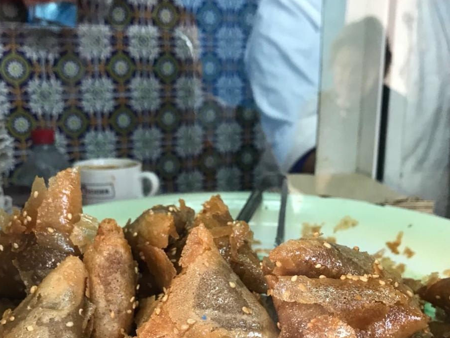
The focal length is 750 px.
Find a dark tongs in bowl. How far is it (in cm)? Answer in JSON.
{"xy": [258, 199], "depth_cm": 75.7}
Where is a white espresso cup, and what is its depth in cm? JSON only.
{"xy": [113, 180], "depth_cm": 79.6}
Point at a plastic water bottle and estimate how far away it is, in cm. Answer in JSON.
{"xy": [37, 165], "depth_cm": 82.2}
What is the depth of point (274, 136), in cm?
92.1
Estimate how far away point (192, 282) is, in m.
0.504
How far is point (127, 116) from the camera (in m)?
0.891
